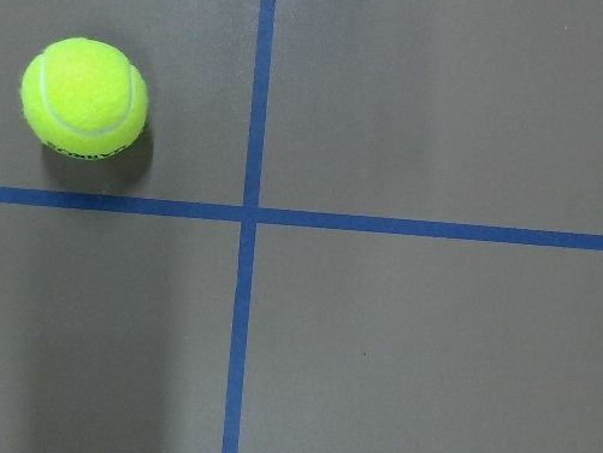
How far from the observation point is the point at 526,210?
37.7 centimetres

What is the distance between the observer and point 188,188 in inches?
14.00

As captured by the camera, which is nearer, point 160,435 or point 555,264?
point 160,435

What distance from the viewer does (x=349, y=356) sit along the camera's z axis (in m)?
0.36

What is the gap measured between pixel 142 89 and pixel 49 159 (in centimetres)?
8.5

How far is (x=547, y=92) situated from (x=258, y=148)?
0.653 feet

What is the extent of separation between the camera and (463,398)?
36.6cm

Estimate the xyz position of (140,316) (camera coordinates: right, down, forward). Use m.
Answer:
(-0.102, 0.057, 0.348)

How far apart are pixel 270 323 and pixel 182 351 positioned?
0.192ft

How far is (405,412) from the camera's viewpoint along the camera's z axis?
1.187 feet

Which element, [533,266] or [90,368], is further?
[533,266]

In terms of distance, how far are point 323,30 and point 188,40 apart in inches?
3.49

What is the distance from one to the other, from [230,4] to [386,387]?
0.27 m

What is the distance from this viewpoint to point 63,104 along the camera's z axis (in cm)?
29.0

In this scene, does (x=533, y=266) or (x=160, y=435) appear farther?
(x=533, y=266)

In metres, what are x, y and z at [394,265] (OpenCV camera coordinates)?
(0.060, 0.026, 0.366)

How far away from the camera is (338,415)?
357mm

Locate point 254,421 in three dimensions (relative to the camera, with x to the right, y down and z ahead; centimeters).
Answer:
(-3.0, 12.4, 35.2)

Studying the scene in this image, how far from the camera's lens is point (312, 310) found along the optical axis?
35.9 cm

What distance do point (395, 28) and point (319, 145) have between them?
3.70 inches

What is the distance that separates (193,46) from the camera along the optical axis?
0.36 m
